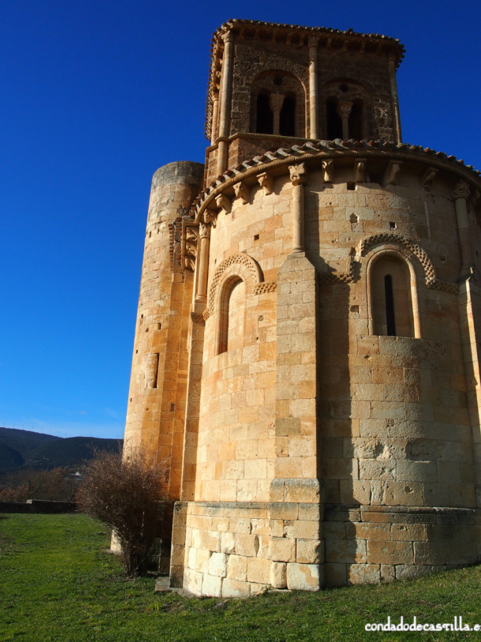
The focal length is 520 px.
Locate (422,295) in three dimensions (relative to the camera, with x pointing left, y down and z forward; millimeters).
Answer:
(-3644, -511, 10492)

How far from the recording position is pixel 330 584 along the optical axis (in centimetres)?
847

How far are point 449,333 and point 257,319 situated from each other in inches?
151

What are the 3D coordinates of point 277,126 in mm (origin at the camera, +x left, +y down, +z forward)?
(-1141, -6062, 16264)

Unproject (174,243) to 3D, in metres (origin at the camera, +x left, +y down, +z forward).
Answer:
(2.23, -2.62, 17.78)

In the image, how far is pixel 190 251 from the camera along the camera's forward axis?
15373 millimetres

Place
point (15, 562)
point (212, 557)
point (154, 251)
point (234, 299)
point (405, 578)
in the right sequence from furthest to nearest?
point (154, 251) > point (15, 562) > point (234, 299) > point (212, 557) > point (405, 578)

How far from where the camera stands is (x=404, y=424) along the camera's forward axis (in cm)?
934

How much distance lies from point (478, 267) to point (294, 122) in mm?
7979

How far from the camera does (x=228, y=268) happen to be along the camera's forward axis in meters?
12.1

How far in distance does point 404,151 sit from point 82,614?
10991mm

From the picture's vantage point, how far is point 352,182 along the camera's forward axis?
11.2 meters

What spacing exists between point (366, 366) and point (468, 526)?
3225mm

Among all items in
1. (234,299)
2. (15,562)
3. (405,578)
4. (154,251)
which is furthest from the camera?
(154,251)

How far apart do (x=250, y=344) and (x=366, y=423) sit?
2887mm

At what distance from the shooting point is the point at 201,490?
11.3 metres

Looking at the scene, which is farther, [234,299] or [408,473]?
[234,299]

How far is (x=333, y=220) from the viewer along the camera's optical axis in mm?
10890

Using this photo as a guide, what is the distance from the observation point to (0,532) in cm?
2138

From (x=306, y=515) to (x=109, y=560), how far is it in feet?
30.5

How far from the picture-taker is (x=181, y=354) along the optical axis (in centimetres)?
1602

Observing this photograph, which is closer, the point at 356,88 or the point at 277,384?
the point at 277,384

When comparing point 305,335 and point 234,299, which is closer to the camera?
point 305,335
